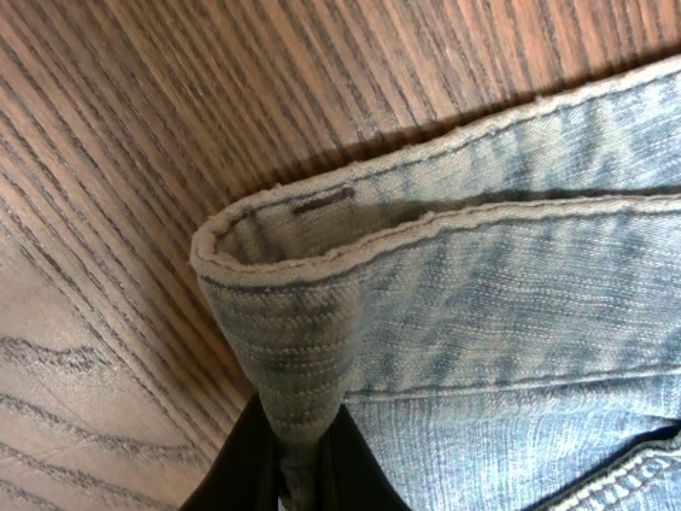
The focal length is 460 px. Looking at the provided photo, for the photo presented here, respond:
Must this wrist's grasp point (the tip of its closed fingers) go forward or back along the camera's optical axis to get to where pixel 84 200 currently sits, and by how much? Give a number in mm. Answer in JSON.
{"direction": "back", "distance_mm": 18}

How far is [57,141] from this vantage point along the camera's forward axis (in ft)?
0.240

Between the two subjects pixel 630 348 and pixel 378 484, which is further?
pixel 630 348

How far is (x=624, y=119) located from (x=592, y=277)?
0.106 feet

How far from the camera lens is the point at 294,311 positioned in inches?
3.34

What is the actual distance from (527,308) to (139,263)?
0.080m

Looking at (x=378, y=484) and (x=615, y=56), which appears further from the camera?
(x=615, y=56)

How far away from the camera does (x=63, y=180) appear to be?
0.075m

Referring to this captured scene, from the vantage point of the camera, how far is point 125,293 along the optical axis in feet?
0.274

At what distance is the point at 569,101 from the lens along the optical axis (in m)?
0.088

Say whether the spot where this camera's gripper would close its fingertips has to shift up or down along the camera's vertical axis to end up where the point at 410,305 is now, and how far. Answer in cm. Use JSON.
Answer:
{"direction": "up", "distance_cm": 2.4}

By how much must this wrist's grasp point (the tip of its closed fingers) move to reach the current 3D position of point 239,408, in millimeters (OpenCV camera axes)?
(-13, -2, 1)

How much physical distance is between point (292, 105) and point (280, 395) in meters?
0.051

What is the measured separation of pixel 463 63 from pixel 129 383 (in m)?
0.088

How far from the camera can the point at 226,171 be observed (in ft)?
0.262

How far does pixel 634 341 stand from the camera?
0.111 m

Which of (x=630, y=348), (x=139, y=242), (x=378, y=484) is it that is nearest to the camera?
(x=378, y=484)

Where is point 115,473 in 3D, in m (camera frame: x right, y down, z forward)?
(-0.049, 0.047, 0.095)

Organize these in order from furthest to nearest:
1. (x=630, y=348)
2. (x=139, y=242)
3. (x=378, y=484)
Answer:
1. (x=630, y=348)
2. (x=139, y=242)
3. (x=378, y=484)

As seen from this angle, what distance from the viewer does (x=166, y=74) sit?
7.4 centimetres

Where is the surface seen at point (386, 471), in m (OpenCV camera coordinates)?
(0.011, 0.051, 0.110)

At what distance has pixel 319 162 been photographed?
0.083 meters

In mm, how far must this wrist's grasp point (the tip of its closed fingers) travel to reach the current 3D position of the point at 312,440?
19

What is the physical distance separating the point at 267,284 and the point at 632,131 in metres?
0.076

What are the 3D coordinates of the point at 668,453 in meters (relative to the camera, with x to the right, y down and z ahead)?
(0.086, 0.052, 0.127)

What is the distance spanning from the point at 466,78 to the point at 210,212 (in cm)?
5.2

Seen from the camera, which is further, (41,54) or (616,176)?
(616,176)
